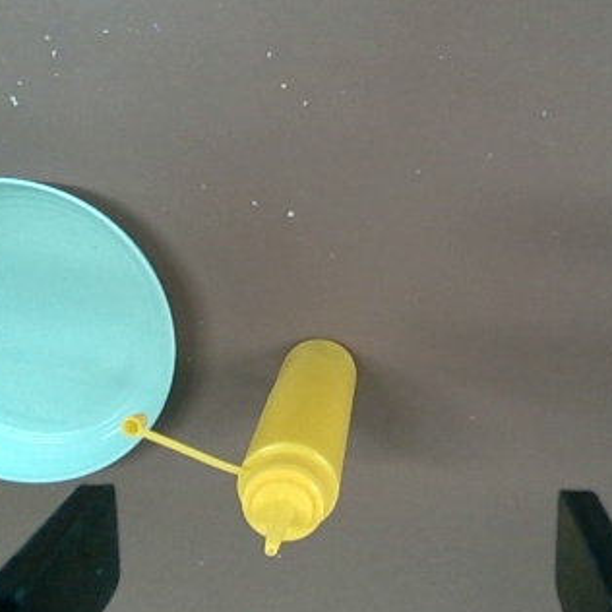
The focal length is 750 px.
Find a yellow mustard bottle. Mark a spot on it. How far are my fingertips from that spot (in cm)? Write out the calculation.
Where the fingertips would meet: pixel (344, 506), depth ≈ 16.4 cm
Yellow mustard bottle: pixel (297, 452), depth ≈ 34.8 cm
Forward = object depth - fingertip depth = 34.8 - 16.4 = 18.4 cm
Right of the fingertips ≈ -3.4 cm
Down from the fingertips ≈ 4.2 cm
Straight-line distance = √(forward² + right² + down²) = √(18.4² + (-3.4)² + 4.2²) = 19.2 cm
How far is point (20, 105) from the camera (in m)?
0.45
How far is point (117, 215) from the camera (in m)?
0.47
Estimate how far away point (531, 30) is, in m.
0.43
